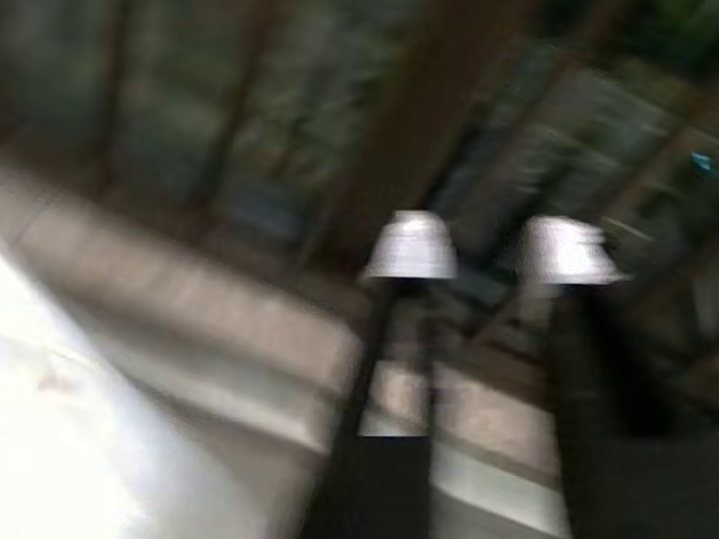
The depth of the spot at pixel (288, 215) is 82.2 centimeters.
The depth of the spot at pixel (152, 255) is 81.4 centimeters.
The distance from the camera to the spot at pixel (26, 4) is 72.2 centimeters.
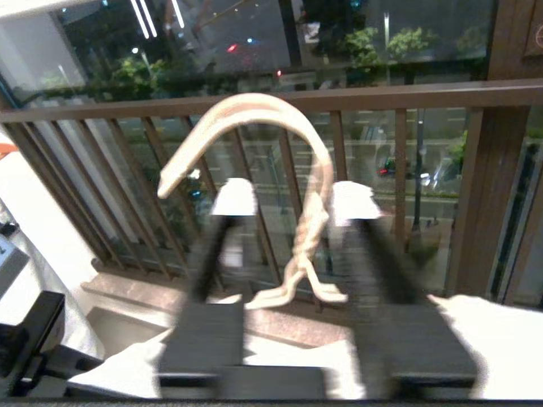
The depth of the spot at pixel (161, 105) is 85.7 centimeters.
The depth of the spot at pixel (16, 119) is 114.8 centimeters.
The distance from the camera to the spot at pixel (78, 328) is 115.0 centimeters.
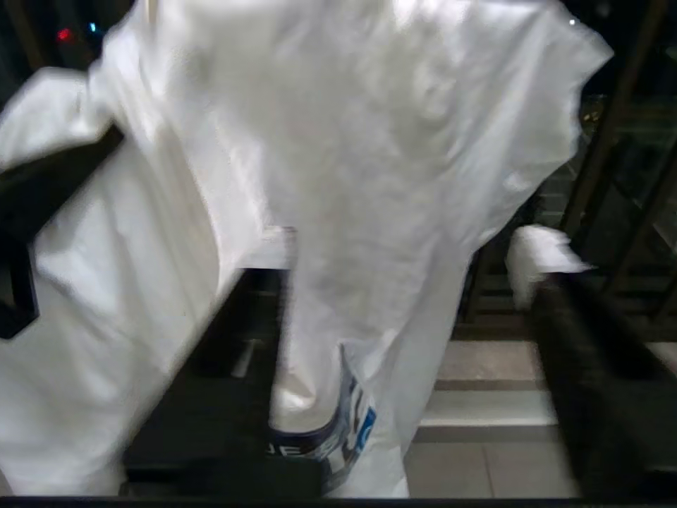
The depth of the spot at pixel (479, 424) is 98.1 centimeters.
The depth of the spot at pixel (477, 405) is 95.4 centimeters.
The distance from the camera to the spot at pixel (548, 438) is 97.9 centimeters.
